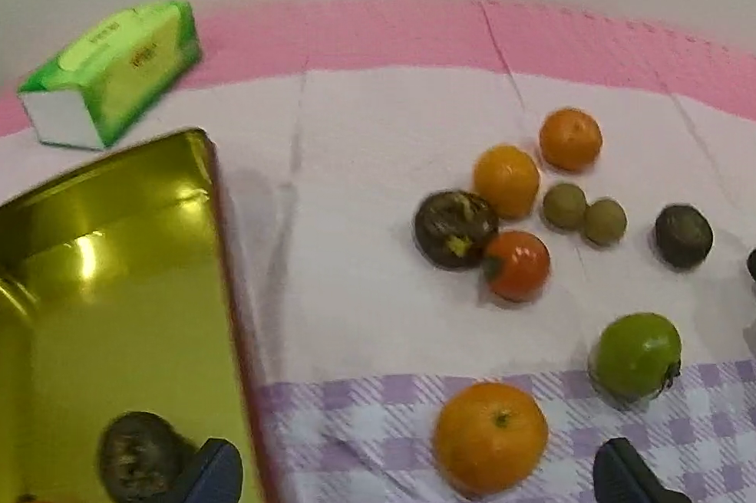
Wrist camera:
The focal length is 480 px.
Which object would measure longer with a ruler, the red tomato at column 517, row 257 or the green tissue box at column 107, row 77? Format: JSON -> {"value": "green tissue box"}
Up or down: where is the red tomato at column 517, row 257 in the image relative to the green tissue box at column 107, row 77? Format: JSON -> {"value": "down"}
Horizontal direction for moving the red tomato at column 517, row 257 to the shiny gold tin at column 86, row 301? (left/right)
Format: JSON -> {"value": "left"}
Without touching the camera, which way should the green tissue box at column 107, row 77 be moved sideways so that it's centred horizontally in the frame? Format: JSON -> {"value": "right"}
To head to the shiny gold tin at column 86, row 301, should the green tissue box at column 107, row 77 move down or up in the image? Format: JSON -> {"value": "down"}
